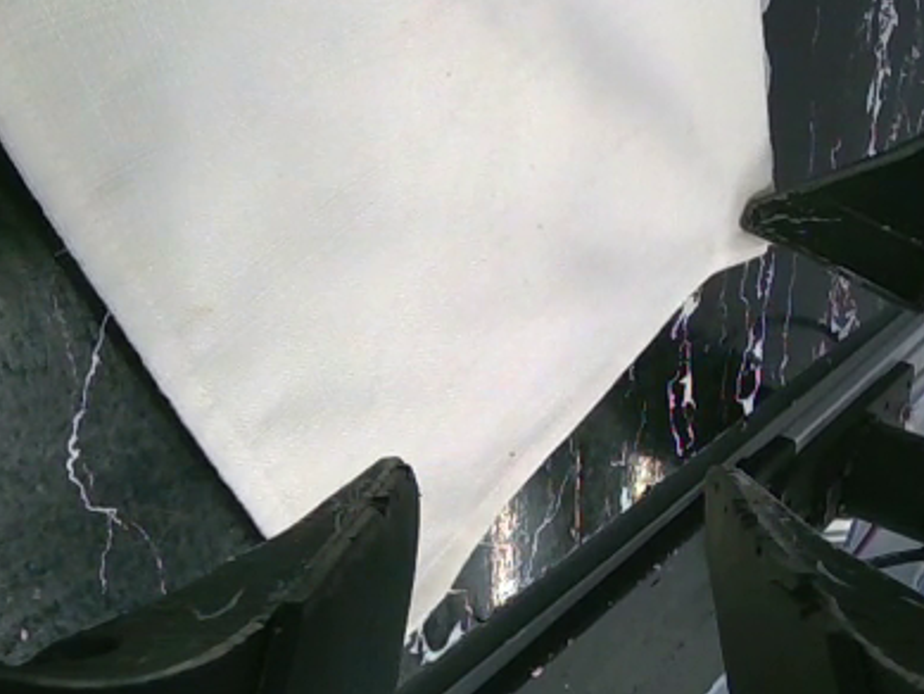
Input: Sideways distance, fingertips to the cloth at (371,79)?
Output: 49 millimeters left
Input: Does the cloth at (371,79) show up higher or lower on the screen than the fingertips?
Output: higher
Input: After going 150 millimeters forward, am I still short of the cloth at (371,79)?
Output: no
